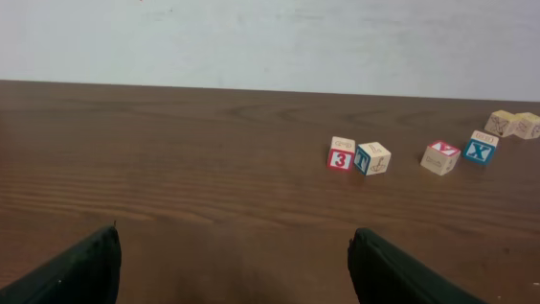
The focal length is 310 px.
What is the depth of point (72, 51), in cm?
59.9
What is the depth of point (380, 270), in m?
0.076
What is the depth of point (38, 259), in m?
0.281
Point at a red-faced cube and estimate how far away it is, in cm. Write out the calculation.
Pixel: (341, 156)
Opposite edges: (339, 168), (344, 138)
Size in pixels = sqrt((344 - 339)^2 + (168 - 138)^2) = 30 px
Actual size: about 3.9 cm
Distance from the camera = focal length * actual size / size in pixels = 310 * 3.9 / 30 = 40.3 cm
